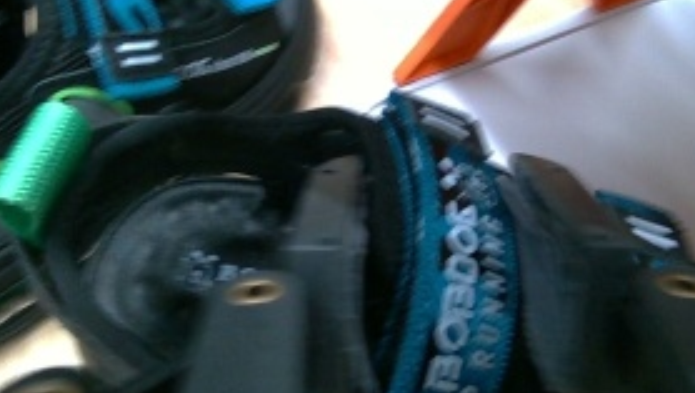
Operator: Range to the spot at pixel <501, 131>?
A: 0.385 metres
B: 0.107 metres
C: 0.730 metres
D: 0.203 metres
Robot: D
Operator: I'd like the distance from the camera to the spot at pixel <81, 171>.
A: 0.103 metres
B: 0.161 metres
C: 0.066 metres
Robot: A
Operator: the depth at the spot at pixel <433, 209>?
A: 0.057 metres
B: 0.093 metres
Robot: B
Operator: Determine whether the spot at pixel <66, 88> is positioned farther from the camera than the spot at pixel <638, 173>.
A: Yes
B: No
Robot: B
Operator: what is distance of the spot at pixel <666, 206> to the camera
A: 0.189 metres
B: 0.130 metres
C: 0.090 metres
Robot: A
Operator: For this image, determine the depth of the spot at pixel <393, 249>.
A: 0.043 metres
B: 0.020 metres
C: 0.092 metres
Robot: C
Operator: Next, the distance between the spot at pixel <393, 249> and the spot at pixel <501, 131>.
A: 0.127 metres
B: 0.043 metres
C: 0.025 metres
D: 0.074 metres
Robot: A
